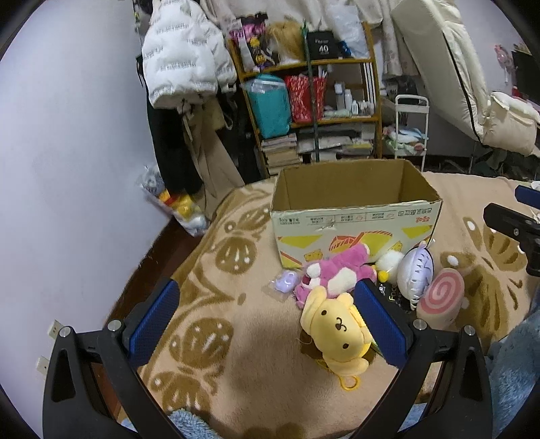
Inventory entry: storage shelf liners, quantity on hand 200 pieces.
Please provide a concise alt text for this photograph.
Several soft toys lie on a patterned brown and cream blanket in front of an open box, with a cluttered shelf in the background.
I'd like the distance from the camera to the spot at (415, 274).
I'd say 7.5 in.
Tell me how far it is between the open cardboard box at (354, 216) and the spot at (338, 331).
Around 5.5 in, point to point.
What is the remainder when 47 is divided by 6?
Five
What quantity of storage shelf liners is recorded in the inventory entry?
The inventory entry records 200 pieces of storage shelf liners.
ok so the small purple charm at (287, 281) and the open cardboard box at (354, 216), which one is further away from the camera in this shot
I'd go with the small purple charm.
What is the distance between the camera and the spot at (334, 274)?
That's 10.2 in.
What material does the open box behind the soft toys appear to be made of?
Cardboard
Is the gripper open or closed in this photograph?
Open
